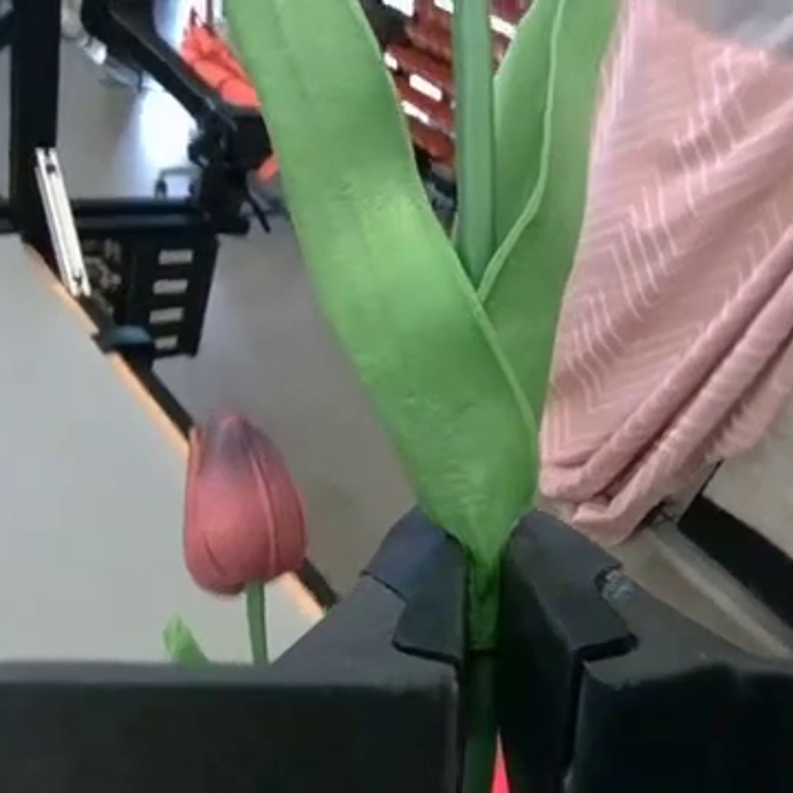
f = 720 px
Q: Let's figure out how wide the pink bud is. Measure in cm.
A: 2.8
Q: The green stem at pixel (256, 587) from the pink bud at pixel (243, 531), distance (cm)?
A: 1.6
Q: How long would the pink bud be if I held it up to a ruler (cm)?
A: 4.3
